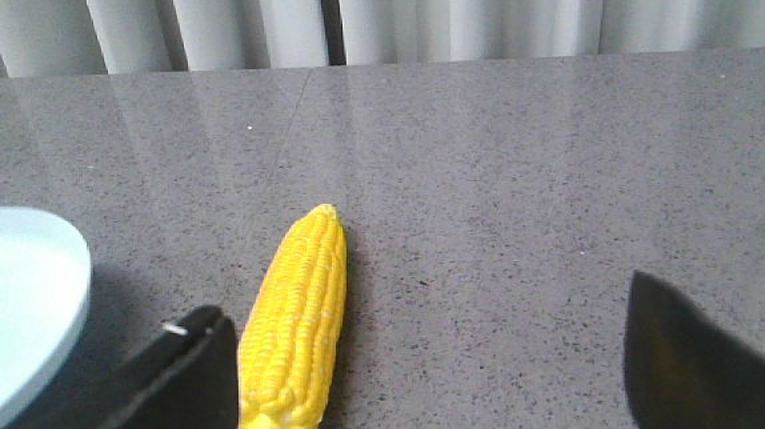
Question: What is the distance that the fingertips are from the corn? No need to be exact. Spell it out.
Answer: twenty centimetres

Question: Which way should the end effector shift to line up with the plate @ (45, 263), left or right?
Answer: left

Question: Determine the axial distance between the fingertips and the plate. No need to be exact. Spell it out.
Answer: twenty-six centimetres

